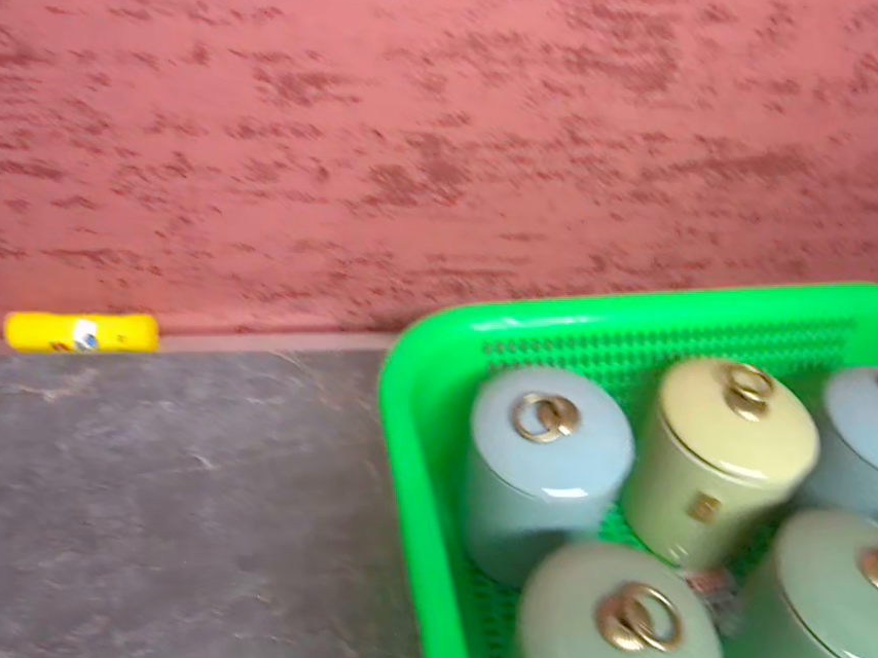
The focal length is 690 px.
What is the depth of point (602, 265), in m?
0.533
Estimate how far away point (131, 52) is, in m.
0.389
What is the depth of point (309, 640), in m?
0.356
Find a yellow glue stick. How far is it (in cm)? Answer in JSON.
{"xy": [37, 331], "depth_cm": 48.6}
